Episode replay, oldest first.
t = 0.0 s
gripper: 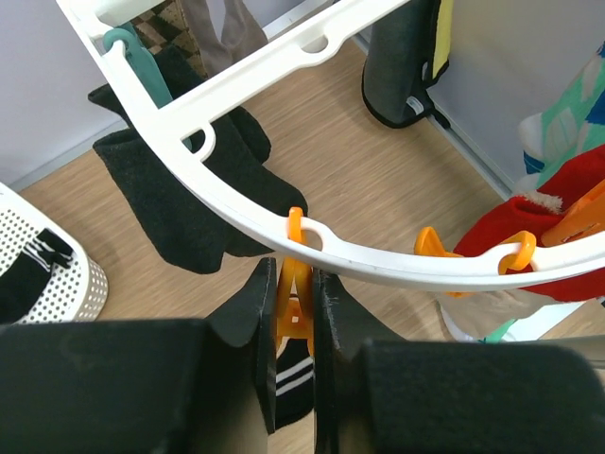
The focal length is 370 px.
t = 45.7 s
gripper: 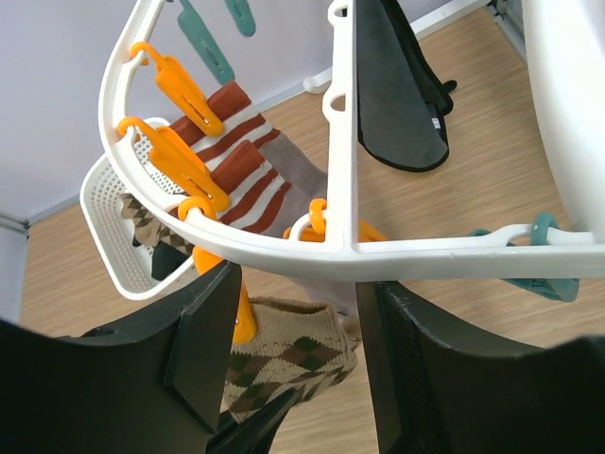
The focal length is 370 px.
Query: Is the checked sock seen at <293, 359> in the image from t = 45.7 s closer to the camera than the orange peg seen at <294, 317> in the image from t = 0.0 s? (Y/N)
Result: N
